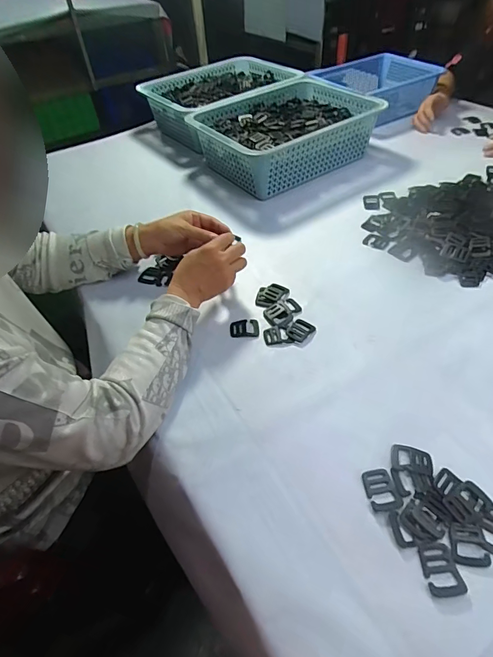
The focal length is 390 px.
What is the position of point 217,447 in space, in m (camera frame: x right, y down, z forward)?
(-0.034, 0.142, 0.461)

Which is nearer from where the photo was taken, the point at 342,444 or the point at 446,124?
the point at 342,444

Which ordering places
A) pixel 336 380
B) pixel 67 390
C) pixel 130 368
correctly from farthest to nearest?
pixel 336 380 > pixel 130 368 > pixel 67 390

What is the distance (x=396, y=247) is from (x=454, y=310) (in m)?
0.165

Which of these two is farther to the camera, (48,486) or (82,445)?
(48,486)

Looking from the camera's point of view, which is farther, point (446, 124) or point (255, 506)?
point (446, 124)

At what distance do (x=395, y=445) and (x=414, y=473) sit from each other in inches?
1.43

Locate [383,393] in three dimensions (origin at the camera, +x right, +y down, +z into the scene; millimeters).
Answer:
(178, 86, 506)

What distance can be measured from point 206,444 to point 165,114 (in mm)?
900

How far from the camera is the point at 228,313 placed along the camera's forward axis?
613 mm

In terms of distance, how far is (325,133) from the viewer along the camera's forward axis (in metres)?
0.815

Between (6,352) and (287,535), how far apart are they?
12.95 inches

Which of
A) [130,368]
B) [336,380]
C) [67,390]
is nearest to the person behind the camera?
[67,390]

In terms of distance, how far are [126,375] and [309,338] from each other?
0.880 feet

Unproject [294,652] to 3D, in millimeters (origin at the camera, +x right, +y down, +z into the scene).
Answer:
(41, 273, 326)

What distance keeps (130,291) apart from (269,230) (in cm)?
29.6

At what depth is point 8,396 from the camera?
346 mm

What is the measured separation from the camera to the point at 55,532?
0.565 metres

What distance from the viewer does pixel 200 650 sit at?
0.915 m

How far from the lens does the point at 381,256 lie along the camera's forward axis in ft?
2.258

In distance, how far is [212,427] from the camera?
0.479m

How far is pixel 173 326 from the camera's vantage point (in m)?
0.518

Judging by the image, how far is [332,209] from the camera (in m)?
0.810
